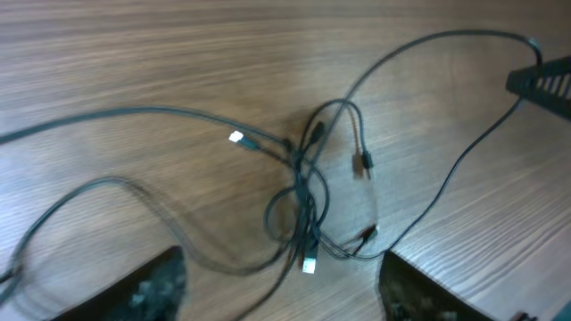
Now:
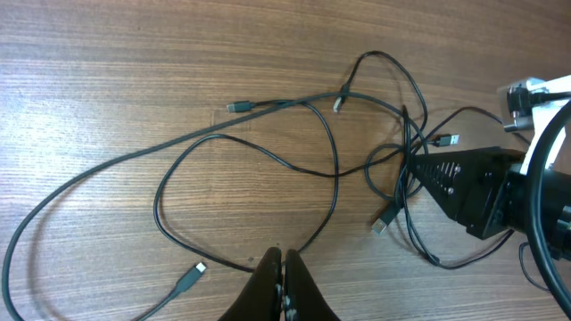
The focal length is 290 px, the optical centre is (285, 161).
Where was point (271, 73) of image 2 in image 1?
[84, 45]
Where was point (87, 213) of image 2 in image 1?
out of view
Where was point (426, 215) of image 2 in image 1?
[334, 170]
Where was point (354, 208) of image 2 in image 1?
[250, 188]
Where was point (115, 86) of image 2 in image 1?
out of view
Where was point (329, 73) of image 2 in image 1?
[172, 29]
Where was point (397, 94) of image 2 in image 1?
[269, 39]
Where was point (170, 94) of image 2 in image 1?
out of view
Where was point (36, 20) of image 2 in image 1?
out of view
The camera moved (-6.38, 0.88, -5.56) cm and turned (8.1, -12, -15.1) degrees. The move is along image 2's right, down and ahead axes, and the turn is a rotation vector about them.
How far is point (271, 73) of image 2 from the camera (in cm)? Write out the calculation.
Same point in image 1: (84, 45)
Lens distortion: small
Corrected for the turn = (84, 45) rotated by (-8.1, 12, 15.1) degrees = (196, 65)
Shift in x = 196 - 271 = -75 px
Pixels from centre = 196 - 285 = -89 px
Depth = (focal length × move right - pixels from centre × move ahead) / shift = (290 × (-6.38) - (-89) × (-5.56)) / (-75) = (-1850.2 - 494.84) / (-75) = -2345.04 / (-75) = 31.3 cm
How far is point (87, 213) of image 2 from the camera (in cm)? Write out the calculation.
Same point in image 1: out of view, so can't triangulate
Depth by eye ≈ 25.8 cm
